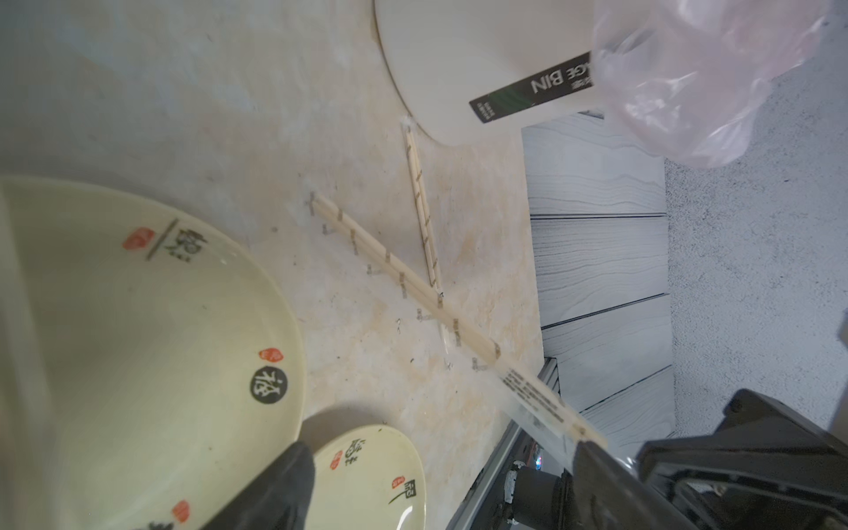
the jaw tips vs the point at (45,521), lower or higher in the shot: Higher
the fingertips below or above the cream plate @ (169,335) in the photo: Below
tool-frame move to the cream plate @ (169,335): Left: 11.0 cm, up: 1.4 cm and forward: 3.7 cm
